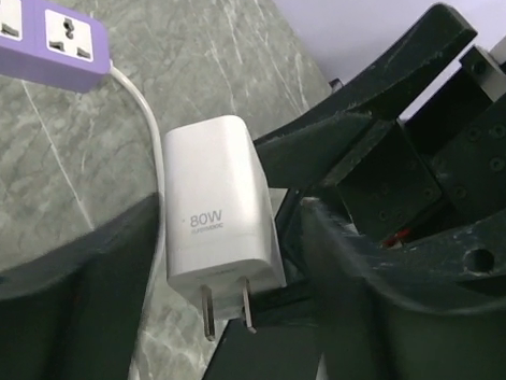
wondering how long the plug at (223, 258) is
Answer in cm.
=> 7.0
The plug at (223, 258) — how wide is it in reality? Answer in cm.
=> 3.4
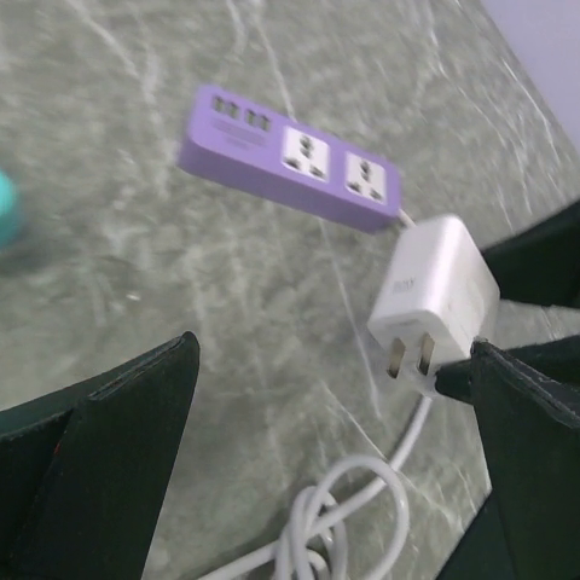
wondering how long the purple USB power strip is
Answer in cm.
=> 15.9
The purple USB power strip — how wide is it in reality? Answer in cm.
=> 5.7
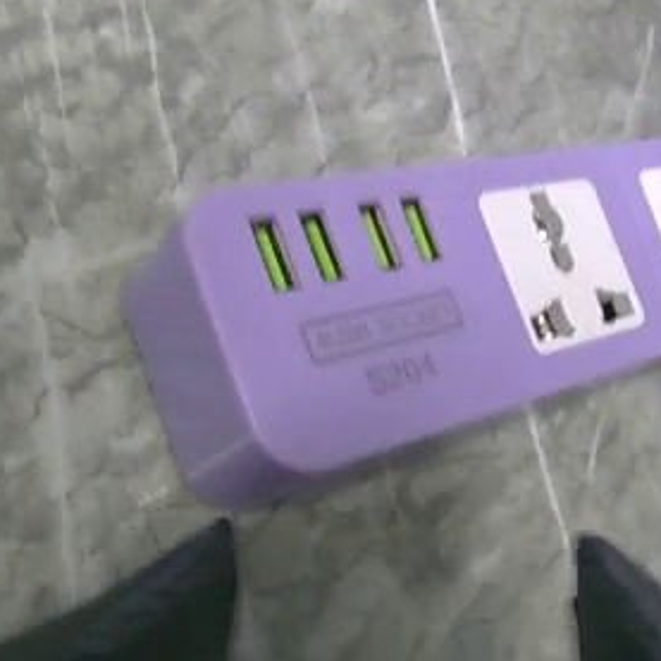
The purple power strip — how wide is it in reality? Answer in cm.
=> 4.9
